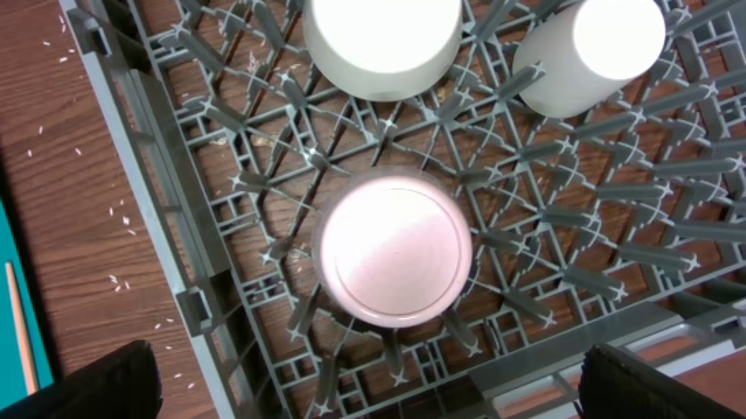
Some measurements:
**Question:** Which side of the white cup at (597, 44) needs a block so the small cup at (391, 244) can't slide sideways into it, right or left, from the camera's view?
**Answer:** left

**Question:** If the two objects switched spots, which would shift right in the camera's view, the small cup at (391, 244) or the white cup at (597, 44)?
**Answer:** the small cup

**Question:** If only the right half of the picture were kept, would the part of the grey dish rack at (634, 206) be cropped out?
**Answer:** no

